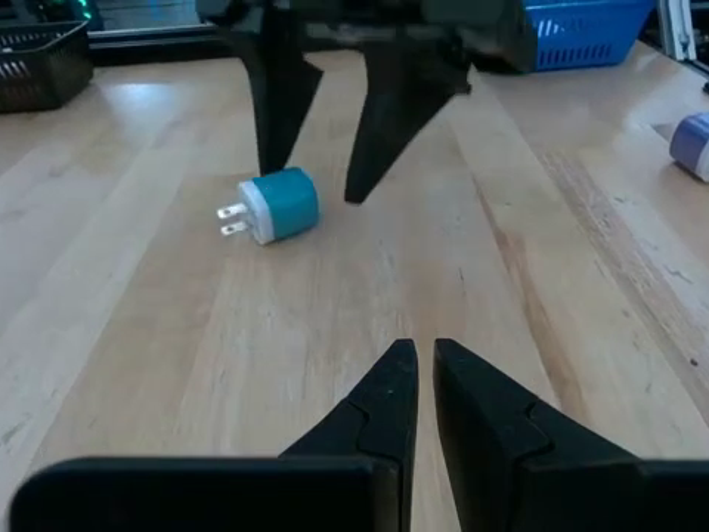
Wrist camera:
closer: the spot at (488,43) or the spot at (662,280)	The spot at (488,43).
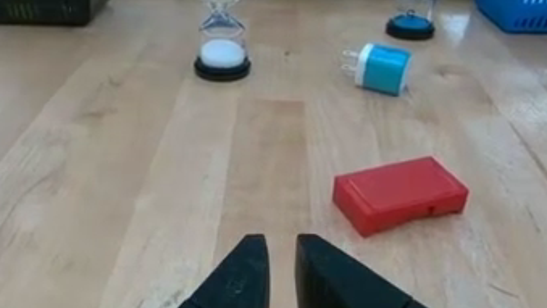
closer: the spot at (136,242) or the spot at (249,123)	The spot at (136,242).
